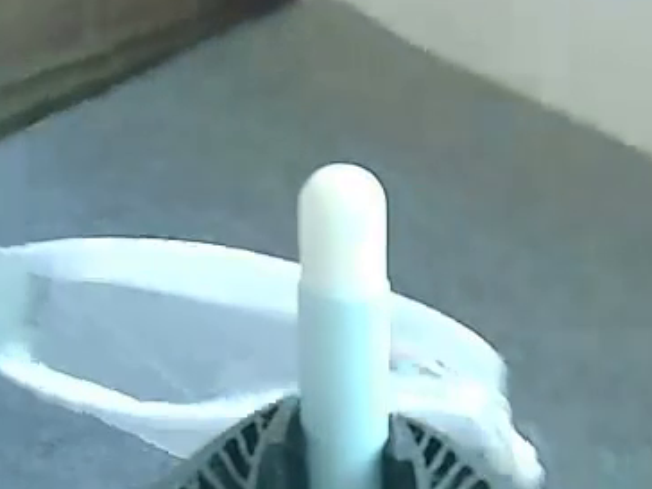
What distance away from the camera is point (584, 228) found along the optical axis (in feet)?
1.550

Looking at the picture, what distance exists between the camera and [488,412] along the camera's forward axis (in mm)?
192

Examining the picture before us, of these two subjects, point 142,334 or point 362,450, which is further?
point 142,334

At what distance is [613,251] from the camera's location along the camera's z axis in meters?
0.456

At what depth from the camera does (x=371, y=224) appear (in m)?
0.117

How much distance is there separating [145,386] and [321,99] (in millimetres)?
410

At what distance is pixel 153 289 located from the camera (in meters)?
0.217

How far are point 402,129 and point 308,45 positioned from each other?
142 millimetres

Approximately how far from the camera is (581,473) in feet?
1.174

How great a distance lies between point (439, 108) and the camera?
1.898 ft

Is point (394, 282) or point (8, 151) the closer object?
point (394, 282)

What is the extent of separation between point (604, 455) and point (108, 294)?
250mm

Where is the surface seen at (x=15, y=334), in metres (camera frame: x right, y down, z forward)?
(-0.077, 0.022, 0.207)

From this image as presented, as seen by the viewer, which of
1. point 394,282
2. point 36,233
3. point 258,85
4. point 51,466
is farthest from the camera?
point 258,85

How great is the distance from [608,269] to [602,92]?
139 millimetres

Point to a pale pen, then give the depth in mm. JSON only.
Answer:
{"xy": [343, 348], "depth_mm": 119}

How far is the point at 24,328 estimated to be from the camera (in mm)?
212

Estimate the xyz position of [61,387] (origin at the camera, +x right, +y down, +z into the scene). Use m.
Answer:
(-0.065, 0.036, 0.205)
